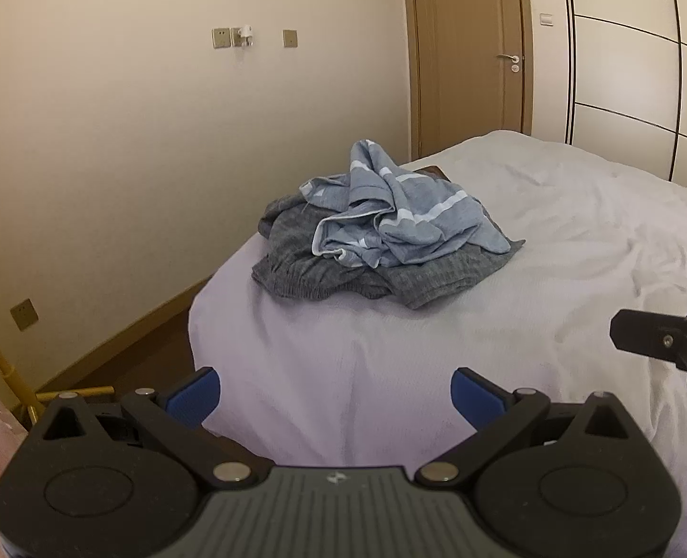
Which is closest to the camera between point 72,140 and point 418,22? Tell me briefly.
Point 72,140, I think.

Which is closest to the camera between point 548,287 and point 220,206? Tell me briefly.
Point 548,287, I think.

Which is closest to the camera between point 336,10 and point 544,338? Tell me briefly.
Point 544,338, I think.

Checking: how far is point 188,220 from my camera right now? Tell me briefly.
4.2 ft, roughly.

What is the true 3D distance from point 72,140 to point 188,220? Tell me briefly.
I'd say 1.9 ft.

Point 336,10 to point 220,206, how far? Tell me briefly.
3.8 ft or so.

